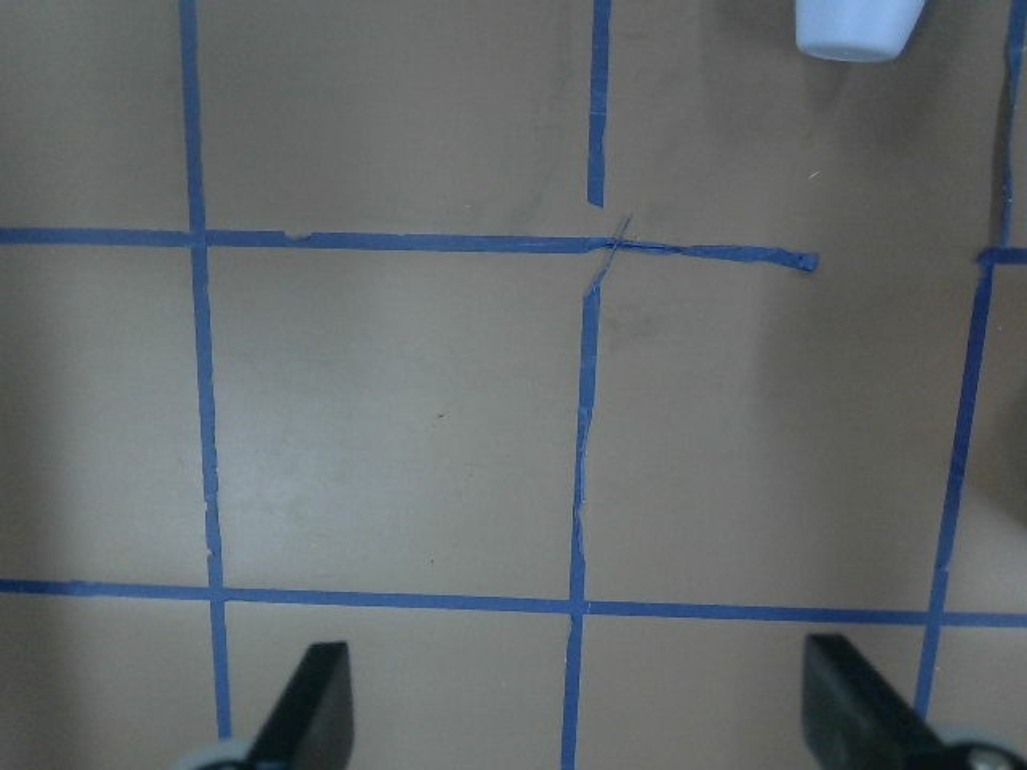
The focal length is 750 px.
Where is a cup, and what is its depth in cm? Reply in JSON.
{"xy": [859, 23], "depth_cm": 37.8}
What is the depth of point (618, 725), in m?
0.526
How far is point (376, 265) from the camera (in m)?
0.465
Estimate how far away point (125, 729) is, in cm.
53.9
